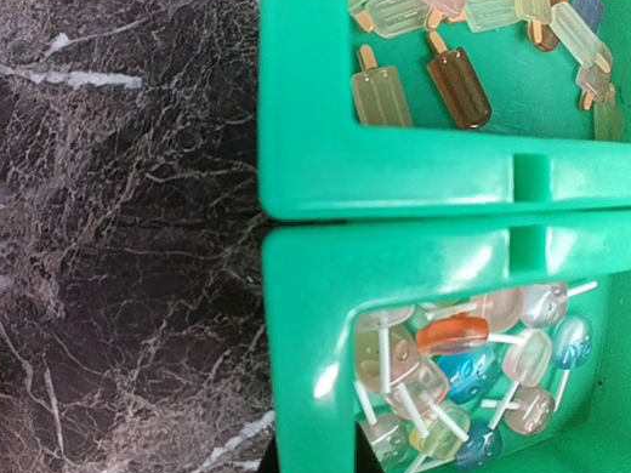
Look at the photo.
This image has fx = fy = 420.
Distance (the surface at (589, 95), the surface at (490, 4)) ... 56 millimeters
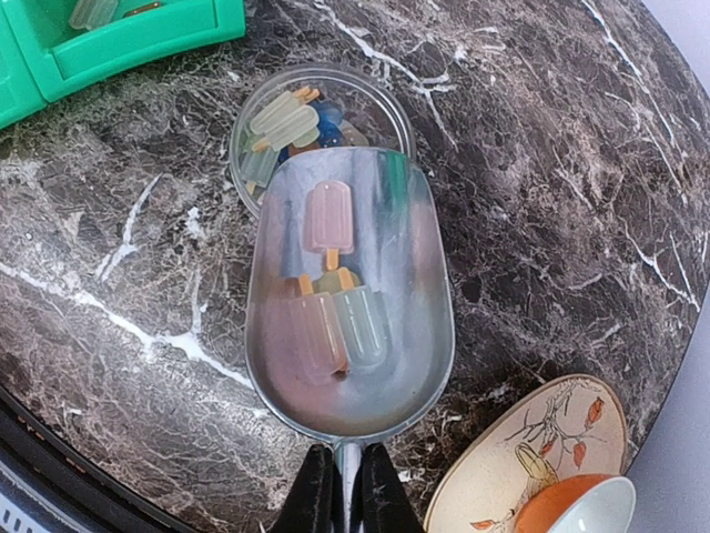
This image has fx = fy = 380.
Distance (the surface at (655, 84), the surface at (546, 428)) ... 379 millimeters
